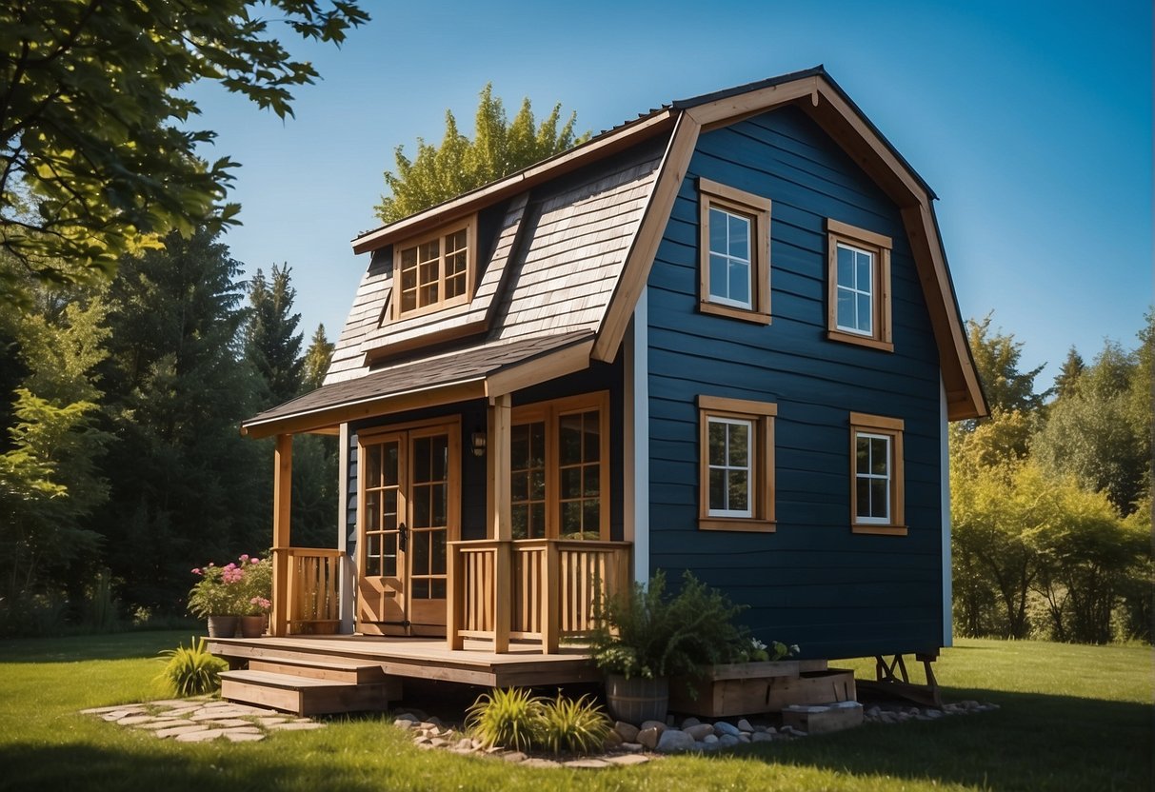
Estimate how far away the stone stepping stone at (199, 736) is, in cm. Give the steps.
Endpoints: (175, 737), (223, 732)
True size ~ 36.9 cm
Size in the image = sqrt((223 - 175)**2 + (737 - 732)**2) = 48 px
Focal length ~ 1150 px
Depth = focal length * true size / size in the image = 1150 * 36.9 / 48 = 884.1 cm
